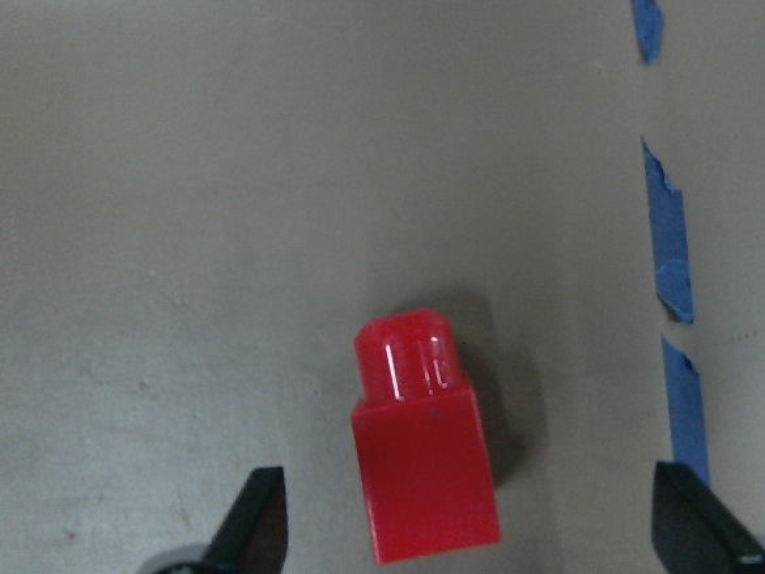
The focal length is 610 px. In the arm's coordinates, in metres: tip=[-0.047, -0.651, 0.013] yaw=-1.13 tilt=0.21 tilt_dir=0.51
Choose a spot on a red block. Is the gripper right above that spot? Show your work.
Red block: at (423, 455)
Where the gripper would land: (465, 479)
Gap right in the picture: about -0.011 m
Gap up in the picture: about 0.010 m
Picture right, in the arm's axes = (cos(yaw), sin(yaw)) = (cos(-1.13), sin(-1.13)) = (0.427, -0.904)
Picture up, in the arm's axes = (-sin(yaw), cos(yaw)) = (0.904, 0.427)
Move = gap right * picture right + gap up * picture up = -0.011 * (0.427, -0.904) + 0.010 * (0.904, 0.427) = (0.004, 0.014) m
New position = tip + move = (-0.047, -0.651) + (0.004, 0.014) = (-0.043, -0.637) m
Length of the move = sqrt(0.004^2 + 0.014^2) = 0.015 m
Lined up (within 0.02 m)? 0.015 < 0.02, so yes
